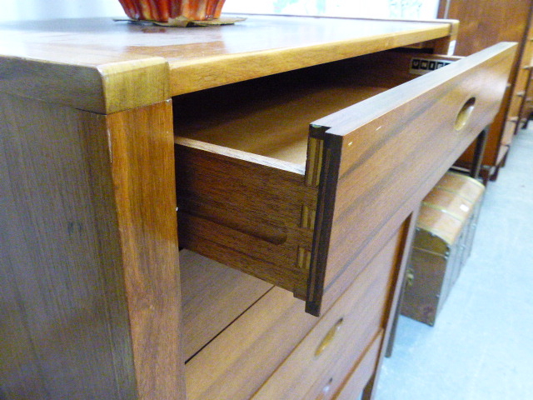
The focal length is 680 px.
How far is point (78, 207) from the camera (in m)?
0.594
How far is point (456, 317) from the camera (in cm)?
175.0
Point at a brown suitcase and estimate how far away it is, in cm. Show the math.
Position in the image: (440, 244)
Endpoints: (415, 319), (464, 176)
Apparent span = √((464 − 415)² + (319 − 176)²) = 151 px
True span ≈ 38.0 cm
Distance from the camera = focal length × true span / apparent span = 680 × 38.0 / 151 = 171.1 cm
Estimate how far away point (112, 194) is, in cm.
56.5
